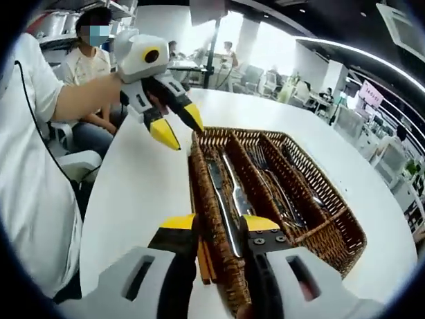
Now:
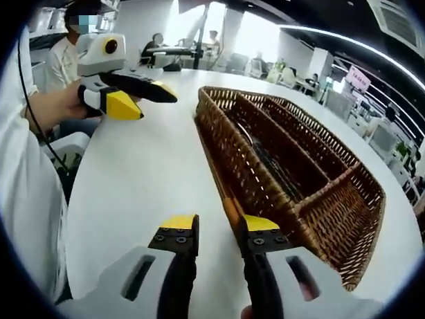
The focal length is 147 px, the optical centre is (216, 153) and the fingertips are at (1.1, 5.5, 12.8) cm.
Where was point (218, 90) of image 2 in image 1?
[212, 130]
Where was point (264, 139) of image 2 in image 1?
[247, 185]
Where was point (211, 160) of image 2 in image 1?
[193, 204]
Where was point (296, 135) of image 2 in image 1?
[285, 176]
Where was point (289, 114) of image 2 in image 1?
[280, 155]
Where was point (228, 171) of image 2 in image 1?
[205, 217]
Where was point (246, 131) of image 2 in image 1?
[233, 174]
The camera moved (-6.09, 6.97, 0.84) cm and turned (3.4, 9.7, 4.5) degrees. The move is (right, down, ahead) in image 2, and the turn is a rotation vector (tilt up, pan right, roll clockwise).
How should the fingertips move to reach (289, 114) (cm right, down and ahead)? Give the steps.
Same point in image 1: (280, 155)
Lens distortion: too large to triangulate
Depth ≈ 26.1 cm
Right of the camera ≈ 14.6 cm
Down from the camera ≈ -7.9 cm
Offset = (right, down, depth) - fingertips = (14.6, -7.9, 26.1) - (1.1, 5.5, 12.8) = (13.5, -13.4, 13.3) cm
Between the fingers? no
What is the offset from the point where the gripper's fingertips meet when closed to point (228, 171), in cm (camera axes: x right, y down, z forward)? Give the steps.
Same point in image 1: (205, 217)
Lens distortion: small
With the camera's turn undone = (205, 217) rotated by (-3.4, -9.7, -4.5) degrees = (184, 231)
Disparity in y = 231 - 171 = 60 px
Pixels from centre = 231 - 153 = 78 px
Depth = (focal length * move down - pixels from centre * move ahead) / disparity = (147 * 6.97 - 78 * 0.84) / 60 = (1024.59 - 65.52) / 60 = 959.07 / 60 = 16.0 cm
Right of the camera = (x - centre x) * depth / focal length = (228 - 216) * 16.0 / 147 = 1.3 cm
Down from the camera = (y - centre y) * depth / focal length = (171 - 153) * 16.0 / 147 = 2.0 cm
Offset = (right, down, depth) - fingertips = (1.3, 2.0, 16.0) - (1.1, 5.5, 12.8) = (0.2, -3.5, 3.2) cm
Between the fingers? no
